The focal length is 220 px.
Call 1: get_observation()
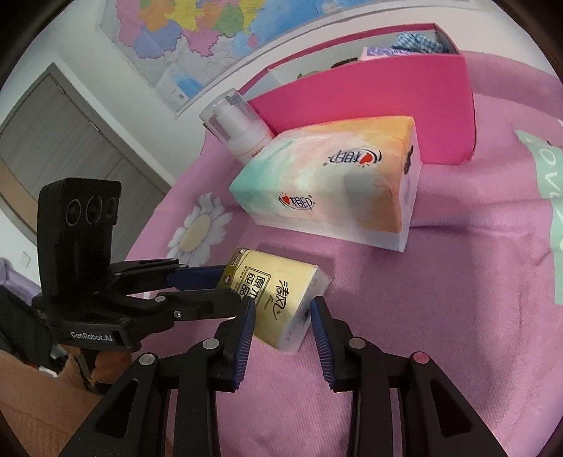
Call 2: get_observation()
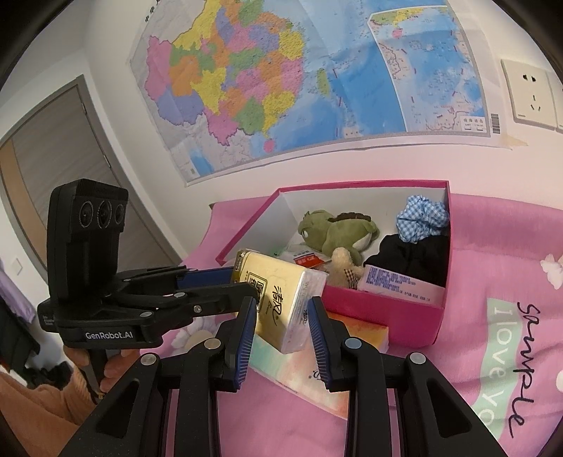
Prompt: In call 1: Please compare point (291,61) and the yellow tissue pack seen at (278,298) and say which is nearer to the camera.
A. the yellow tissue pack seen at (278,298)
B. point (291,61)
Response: A.

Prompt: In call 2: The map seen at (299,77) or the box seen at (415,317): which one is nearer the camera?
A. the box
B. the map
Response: A.

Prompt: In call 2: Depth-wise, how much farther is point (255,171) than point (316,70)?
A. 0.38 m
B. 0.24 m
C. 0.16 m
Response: B.

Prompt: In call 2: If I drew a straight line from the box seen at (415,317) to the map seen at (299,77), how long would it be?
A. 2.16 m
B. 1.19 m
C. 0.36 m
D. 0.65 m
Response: C.

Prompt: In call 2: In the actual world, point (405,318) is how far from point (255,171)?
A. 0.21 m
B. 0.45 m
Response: B.

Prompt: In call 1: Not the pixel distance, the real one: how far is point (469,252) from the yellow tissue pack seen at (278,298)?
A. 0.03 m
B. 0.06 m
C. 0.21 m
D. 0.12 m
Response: D.

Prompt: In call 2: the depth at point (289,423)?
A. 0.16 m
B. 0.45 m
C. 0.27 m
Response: A.

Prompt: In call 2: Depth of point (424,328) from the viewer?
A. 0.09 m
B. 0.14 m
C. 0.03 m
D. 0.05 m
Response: B.

